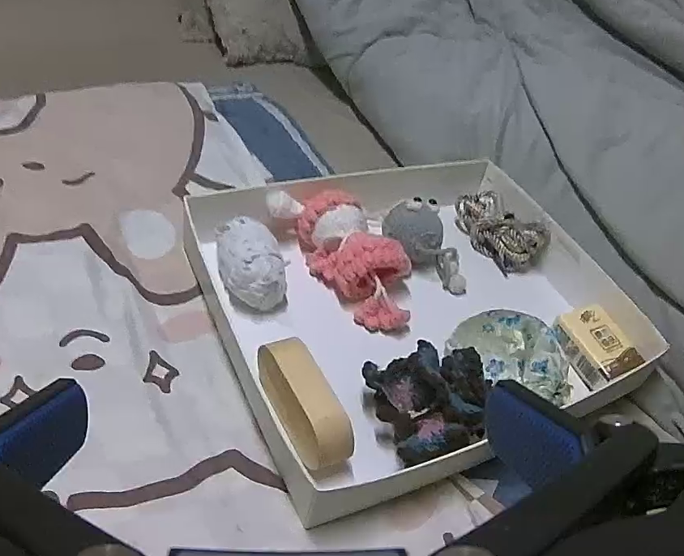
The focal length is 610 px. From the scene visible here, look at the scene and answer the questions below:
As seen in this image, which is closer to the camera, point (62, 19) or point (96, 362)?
point (96, 362)

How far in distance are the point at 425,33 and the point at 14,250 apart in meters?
0.550

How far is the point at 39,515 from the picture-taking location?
6.6 centimetres

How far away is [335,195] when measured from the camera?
0.494 metres

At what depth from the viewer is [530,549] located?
66mm

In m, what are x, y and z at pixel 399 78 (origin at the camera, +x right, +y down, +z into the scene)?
(0.070, -0.235, 0.688)

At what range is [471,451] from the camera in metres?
0.345

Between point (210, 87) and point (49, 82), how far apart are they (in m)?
0.215

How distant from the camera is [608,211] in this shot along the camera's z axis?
0.515 meters

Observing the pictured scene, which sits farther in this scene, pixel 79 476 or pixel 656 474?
pixel 79 476

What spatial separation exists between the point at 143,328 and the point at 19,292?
0.105 metres

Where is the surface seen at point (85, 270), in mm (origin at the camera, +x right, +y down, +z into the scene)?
(-202, -5, 448)

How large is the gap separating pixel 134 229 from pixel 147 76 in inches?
14.07

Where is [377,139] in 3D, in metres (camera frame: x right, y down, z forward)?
(0.045, -0.171, 0.736)

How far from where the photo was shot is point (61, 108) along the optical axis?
0.598m

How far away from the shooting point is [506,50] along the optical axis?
0.693 meters

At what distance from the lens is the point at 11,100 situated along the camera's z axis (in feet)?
1.913

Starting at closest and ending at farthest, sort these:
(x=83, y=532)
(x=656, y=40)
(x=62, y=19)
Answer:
1. (x=83, y=532)
2. (x=656, y=40)
3. (x=62, y=19)

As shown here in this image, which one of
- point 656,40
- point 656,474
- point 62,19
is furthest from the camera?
point 62,19

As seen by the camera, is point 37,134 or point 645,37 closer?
point 37,134

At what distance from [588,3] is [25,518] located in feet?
2.984

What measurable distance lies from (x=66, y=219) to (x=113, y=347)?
151 mm

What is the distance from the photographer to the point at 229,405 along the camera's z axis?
389 millimetres
